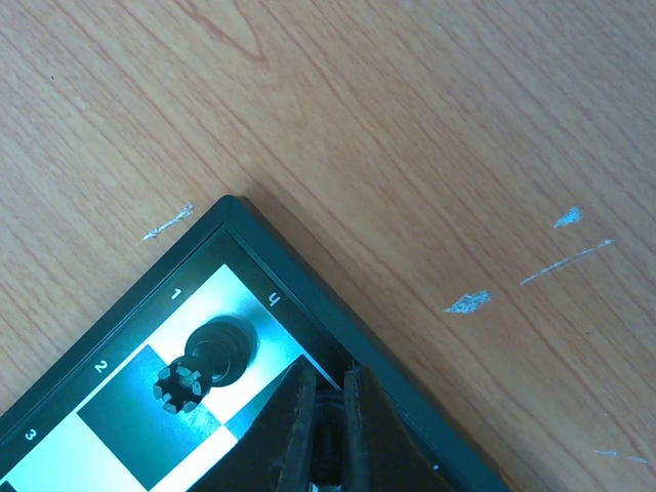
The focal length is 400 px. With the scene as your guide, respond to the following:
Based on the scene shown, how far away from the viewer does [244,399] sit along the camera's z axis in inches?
4.43

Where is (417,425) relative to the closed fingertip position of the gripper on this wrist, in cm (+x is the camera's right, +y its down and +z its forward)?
(2.3, 1.5, 1.3)

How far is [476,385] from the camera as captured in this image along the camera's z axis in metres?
0.123

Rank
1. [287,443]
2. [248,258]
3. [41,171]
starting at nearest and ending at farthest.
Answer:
[287,443]
[248,258]
[41,171]

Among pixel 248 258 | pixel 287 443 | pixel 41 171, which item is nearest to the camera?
pixel 287 443

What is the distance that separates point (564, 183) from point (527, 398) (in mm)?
66

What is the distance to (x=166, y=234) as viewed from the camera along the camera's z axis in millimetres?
129

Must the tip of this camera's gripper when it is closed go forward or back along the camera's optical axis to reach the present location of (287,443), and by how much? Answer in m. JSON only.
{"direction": "back", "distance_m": 0.036}

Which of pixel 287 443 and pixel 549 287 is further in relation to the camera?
pixel 549 287

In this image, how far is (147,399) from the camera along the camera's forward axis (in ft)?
0.377

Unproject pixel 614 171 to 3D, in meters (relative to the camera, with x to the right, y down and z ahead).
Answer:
(0.084, -0.022, 0.116)

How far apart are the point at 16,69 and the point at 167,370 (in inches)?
4.57

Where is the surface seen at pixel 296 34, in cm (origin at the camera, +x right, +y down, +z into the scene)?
(-1.0, -6.4, 12.2)

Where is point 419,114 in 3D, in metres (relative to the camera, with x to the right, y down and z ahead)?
(0.027, -0.039, 0.120)

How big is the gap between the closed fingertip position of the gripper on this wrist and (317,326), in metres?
0.019

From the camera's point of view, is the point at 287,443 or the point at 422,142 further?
the point at 422,142

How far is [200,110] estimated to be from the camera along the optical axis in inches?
4.94

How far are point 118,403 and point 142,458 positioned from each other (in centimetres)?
1.8

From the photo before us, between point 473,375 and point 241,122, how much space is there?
106mm

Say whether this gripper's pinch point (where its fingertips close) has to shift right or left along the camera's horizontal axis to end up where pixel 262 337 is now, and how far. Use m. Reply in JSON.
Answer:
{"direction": "left", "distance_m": 0.019}

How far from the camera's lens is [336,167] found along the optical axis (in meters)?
0.123

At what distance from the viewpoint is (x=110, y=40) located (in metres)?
0.126

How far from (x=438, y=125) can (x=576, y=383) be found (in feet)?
0.292

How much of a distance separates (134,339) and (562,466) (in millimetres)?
135

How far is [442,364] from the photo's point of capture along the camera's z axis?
124 millimetres

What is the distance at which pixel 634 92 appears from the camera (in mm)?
115

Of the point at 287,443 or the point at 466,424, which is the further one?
the point at 466,424
